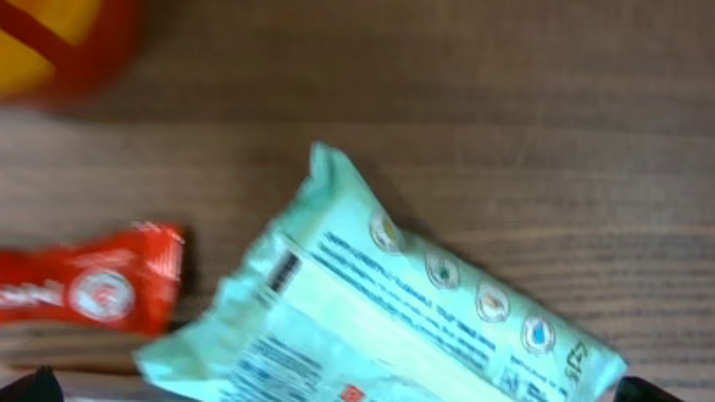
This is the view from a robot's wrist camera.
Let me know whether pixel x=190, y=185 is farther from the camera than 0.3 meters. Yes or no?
no
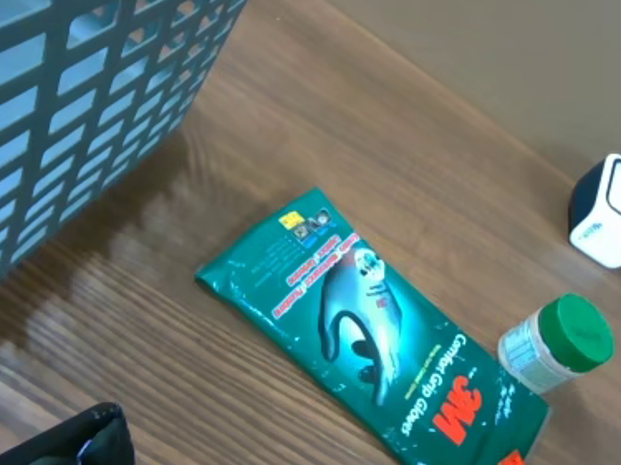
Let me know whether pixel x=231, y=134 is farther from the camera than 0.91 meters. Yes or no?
no
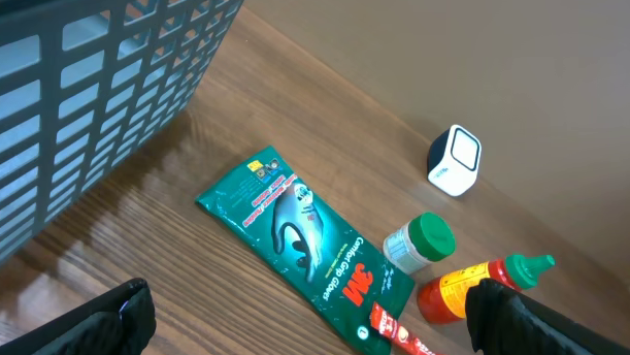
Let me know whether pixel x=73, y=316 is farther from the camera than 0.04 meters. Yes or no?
yes
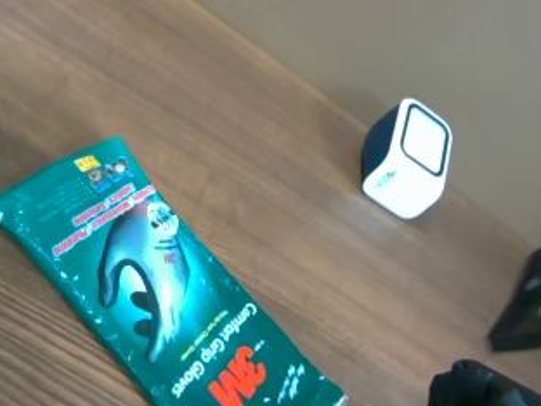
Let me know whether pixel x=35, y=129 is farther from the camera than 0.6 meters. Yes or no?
no
